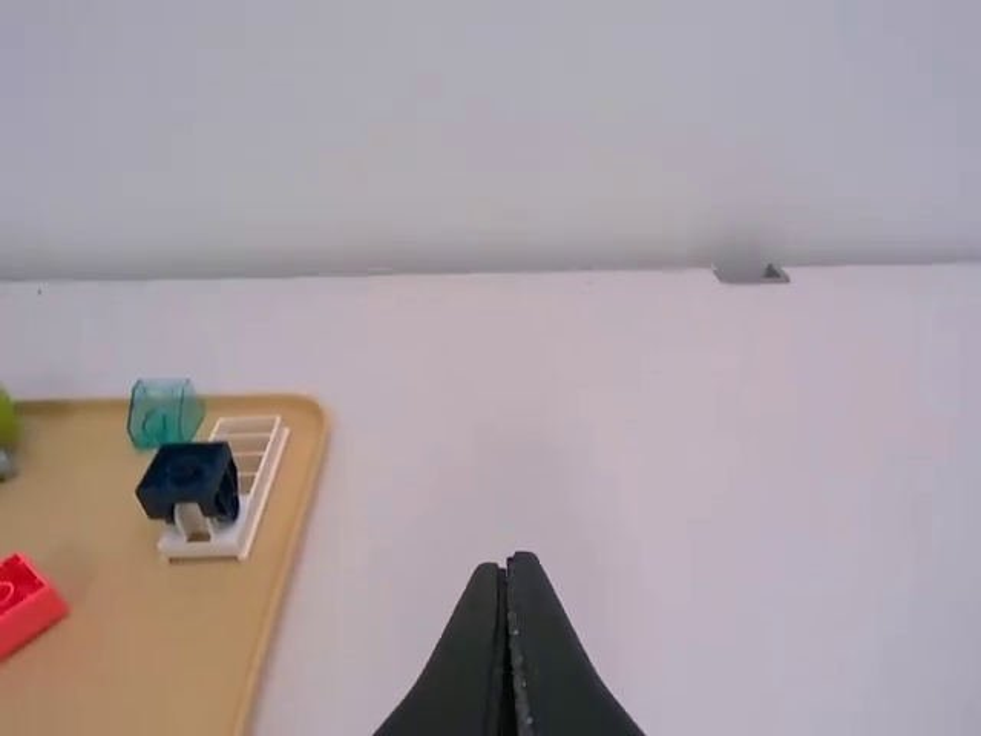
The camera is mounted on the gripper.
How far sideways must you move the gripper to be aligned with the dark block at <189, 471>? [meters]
0.154 left

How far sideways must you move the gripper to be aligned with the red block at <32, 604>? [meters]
0.206 left

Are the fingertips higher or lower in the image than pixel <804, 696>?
higher

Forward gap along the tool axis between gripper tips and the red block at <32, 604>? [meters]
0.118

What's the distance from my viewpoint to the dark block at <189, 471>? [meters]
0.291

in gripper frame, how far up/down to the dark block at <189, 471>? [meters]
0.098 down

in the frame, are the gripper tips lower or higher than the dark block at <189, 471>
lower

